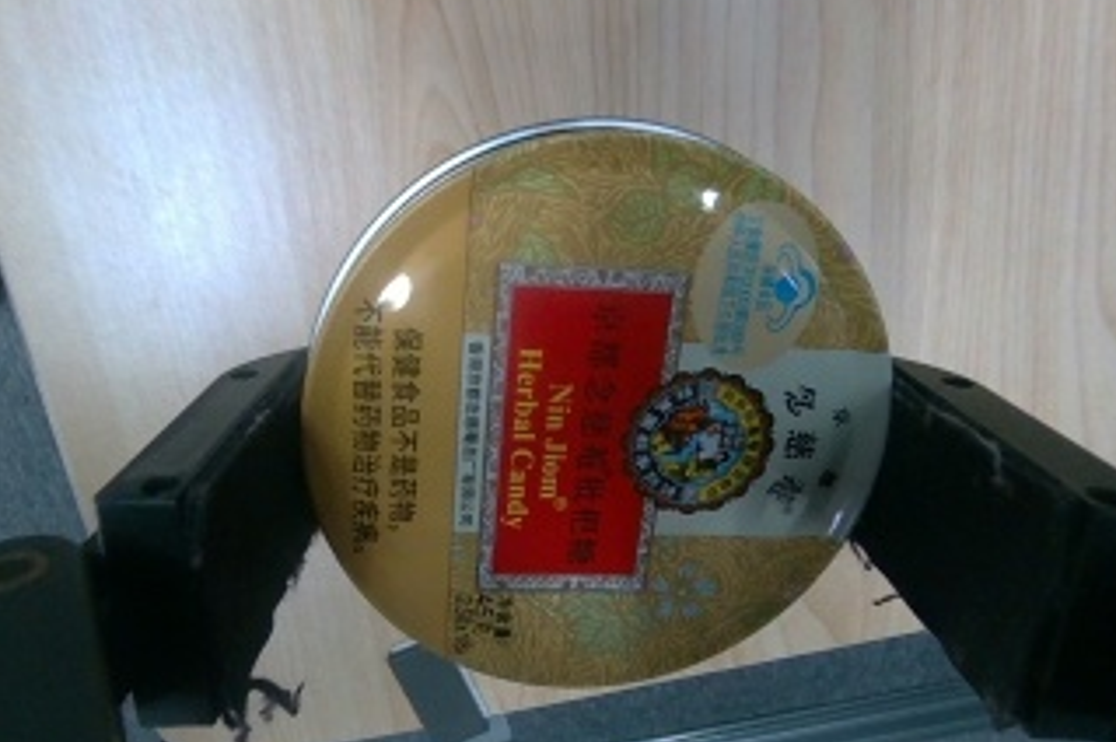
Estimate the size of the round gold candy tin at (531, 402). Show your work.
Physical size ≈ 6.6 cm
Edges: (306, 402), (886, 402)
Size in the image = 886 - 306 = 580 px
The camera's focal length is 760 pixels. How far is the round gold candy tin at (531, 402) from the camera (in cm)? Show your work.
Distance from the camera = focal length · physical size / size in the image = 760 · 6.6 / 580 = 8.6 cm
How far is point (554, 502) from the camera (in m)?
0.086
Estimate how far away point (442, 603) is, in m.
0.089
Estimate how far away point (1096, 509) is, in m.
0.065
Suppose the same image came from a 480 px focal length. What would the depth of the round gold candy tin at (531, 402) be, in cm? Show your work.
Distance from the camera = focal length · physical size / size in the image = 480 · 6.6 / 580 = 5.5 cm
